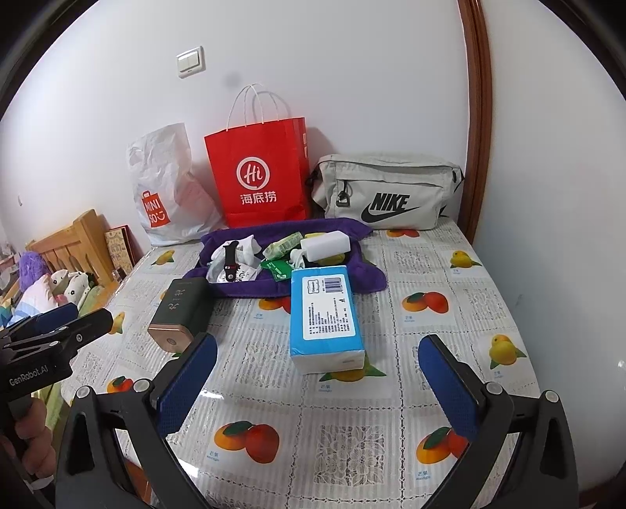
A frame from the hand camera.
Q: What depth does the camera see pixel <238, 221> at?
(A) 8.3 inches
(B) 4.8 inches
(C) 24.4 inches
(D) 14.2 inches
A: (C)
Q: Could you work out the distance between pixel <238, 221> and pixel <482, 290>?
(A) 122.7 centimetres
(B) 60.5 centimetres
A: (B)
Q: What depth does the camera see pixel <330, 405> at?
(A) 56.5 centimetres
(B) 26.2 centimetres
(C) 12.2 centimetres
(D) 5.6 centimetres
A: (B)
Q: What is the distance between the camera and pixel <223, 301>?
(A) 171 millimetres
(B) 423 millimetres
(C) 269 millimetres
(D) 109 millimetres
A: (B)
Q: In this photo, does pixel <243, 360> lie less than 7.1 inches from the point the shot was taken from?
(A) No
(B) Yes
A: (A)
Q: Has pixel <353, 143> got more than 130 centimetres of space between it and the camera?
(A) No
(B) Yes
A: (A)
